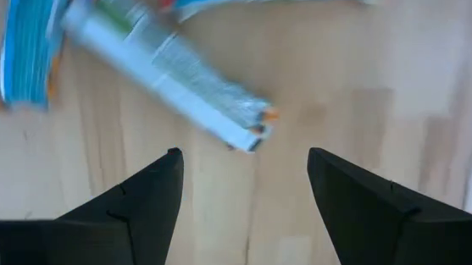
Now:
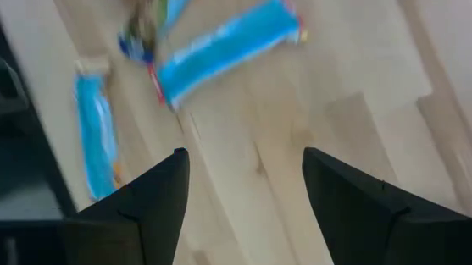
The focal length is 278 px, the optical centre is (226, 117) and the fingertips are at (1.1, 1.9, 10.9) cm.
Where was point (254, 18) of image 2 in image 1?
out of view
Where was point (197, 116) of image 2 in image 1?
[207, 39]
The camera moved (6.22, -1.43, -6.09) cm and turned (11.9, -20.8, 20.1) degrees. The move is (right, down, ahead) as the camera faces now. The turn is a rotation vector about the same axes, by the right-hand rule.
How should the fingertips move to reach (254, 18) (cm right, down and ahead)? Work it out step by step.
Same point in image 1: out of view, so can't triangulate
Depth by eye ~ 19.3 cm
Right of the camera = (x - centre x) * depth / focal length = (254 - 226) * 19.3 / 278 = 1.9 cm
Down from the camera = (y - centre y) * depth / focal length = (18 - 117) * 19.3 / 278 = -6.9 cm
Offset = (right, down, depth) - fingertips = (1.9, -6.9, 19.3) - (1.1, 1.9, 10.9) = (0.8, -8.8, 8.4) cm
If I closed now, would that point be between the fingertips? no
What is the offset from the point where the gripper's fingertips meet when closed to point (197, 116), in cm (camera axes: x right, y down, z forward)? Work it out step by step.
Same point in image 1: (207, 39)
Lens distortion: small
Without the rotation = (207, 39) rotated by (-11.9, 20.8, -20.1) degrees = (291, 90)
Parallax in x = 291 - 197 = 94 px
Pixels from centre = 291 - 226 = 65 px
Depth = (focal length * move right - pixels from centre * move ahead) / parallax = (278 * 6.22 - 65 * (-6.09)) / 94 = (1729.16 - (-395.85)) / 94 = 2125.01 / 94 = 22.6 cm
Right of the camera = (x - centre x) * depth / focal length = (197 - 226) * 22.6 / 278 = -2.4 cm
Down from the camera = (y - centre y) * depth / focal length = (116 - 117) * 22.6 / 278 = -0.1 cm
Offset = (right, down, depth) - fingertips = (-2.4, -0.1, 22.6) - (1.1, 1.9, 10.9) = (-3.5, -2.0, 11.7) cm
If I closed now, would that point be between the fingertips? no
